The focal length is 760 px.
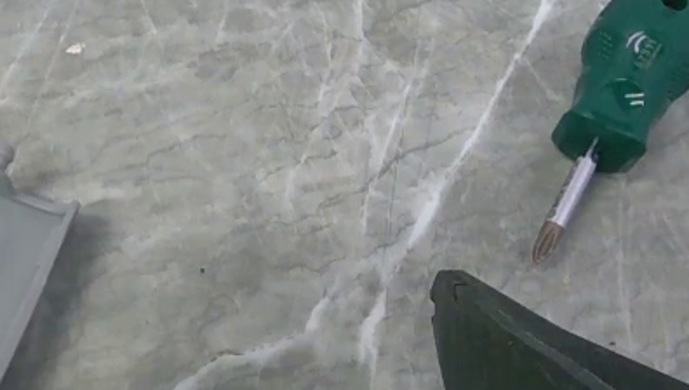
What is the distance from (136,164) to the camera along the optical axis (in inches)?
9.17

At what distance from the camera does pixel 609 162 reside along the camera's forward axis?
0.24 meters

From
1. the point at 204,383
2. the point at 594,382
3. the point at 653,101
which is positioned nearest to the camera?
the point at 594,382

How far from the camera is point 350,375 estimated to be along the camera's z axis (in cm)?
20.9

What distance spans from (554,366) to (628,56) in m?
0.16

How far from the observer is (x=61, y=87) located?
243 millimetres

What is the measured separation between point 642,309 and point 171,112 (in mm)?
153

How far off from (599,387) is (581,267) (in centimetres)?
14.5

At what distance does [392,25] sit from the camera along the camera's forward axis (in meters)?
0.27

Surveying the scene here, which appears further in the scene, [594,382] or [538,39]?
[538,39]

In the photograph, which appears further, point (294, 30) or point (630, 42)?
point (294, 30)

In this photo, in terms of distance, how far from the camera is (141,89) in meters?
0.25

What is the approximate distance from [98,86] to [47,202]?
0.05 m

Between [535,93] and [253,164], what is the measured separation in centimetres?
9.6

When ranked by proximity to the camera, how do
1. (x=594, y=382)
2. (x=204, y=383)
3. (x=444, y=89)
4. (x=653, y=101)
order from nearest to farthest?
1. (x=594, y=382)
2. (x=204, y=383)
3. (x=653, y=101)
4. (x=444, y=89)

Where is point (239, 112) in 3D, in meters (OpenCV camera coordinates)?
(-0.035, -0.027, 0.245)

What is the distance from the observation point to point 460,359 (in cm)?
13.6

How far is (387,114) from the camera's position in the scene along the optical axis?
0.25m

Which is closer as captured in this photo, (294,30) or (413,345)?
(413,345)

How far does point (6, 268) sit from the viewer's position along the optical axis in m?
0.21

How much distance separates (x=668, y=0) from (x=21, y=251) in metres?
0.21

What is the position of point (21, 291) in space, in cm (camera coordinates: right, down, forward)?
(-9.2, 2.8, 20.5)

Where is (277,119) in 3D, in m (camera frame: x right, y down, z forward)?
(-0.022, -0.025, 0.245)
